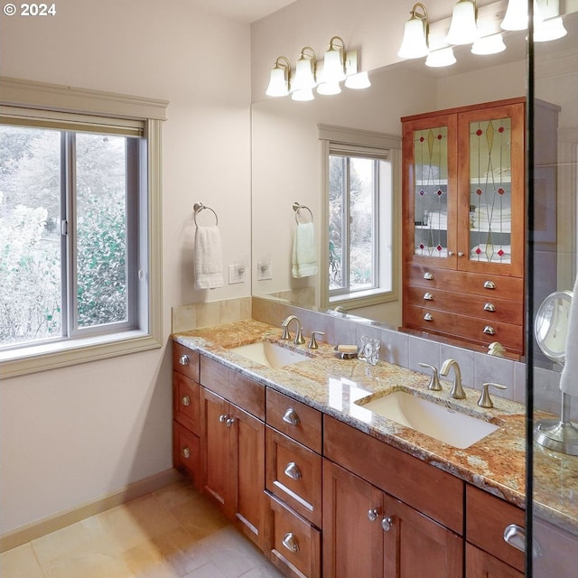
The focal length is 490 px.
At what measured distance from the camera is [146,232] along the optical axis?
8.05 feet

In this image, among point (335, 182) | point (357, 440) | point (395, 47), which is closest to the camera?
point (357, 440)

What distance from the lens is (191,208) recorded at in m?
2.59

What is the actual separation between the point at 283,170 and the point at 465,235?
3.95 ft

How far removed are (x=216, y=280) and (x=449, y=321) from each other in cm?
124

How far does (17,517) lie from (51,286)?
1.05 m

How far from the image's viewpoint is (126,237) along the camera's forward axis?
251cm

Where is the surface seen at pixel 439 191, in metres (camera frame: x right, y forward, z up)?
(0.57, 1.84, 0.37)

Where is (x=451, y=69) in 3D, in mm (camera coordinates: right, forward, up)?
(588, 1764, 794)

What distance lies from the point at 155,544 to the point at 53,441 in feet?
2.18

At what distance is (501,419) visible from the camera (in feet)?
4.86

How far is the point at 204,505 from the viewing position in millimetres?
2477

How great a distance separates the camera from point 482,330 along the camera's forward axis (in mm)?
1755

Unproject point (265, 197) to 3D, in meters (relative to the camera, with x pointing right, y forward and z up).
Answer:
(-0.13, 2.75, 0.52)

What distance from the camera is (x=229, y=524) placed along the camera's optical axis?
2328mm

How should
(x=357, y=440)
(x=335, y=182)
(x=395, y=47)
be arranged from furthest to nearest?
(x=335, y=182) > (x=395, y=47) > (x=357, y=440)

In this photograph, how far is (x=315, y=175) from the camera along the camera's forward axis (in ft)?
8.03

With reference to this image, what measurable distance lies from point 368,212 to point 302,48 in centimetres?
93

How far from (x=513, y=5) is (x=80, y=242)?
203 cm

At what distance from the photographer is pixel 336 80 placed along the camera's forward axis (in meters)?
2.21

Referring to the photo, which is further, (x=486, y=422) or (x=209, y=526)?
(x=209, y=526)

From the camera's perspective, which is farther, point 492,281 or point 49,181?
point 49,181
